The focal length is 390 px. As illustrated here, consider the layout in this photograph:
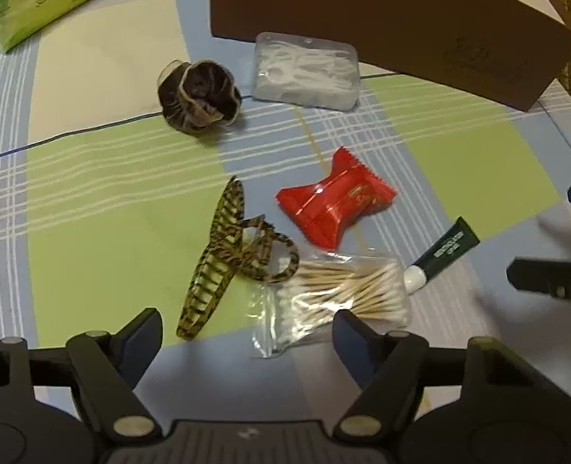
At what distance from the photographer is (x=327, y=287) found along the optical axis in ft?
0.70

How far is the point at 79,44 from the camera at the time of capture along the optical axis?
0.30 m

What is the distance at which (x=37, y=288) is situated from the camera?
207mm

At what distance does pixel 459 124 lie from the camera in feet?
1.04

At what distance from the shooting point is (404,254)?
0.26 metres

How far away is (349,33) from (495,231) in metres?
0.20

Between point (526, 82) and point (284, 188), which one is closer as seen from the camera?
point (284, 188)

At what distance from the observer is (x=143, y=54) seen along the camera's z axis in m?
0.30

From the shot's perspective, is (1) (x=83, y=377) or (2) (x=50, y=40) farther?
(2) (x=50, y=40)

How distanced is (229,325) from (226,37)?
0.25 meters

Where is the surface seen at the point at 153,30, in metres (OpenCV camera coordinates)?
(-0.121, -0.190, 0.315)

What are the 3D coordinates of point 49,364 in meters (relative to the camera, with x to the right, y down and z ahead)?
(-0.059, 0.034, 0.081)

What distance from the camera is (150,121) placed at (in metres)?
0.27

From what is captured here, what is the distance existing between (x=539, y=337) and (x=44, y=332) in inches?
13.51

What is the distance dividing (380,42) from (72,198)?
0.28 m

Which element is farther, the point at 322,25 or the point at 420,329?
the point at 322,25

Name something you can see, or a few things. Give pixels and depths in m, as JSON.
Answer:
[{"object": "red snack packet", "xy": [335, 200], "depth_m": 0.232}, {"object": "dark scrunchie", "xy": [200, 96], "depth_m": 0.240}, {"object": "green tube", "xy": [444, 255], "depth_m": 0.248}, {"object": "checked tablecloth", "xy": [75, 203], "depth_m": 0.236}, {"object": "brown open box", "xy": [386, 5], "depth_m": 0.268}]

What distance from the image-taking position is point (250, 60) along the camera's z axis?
0.31 m
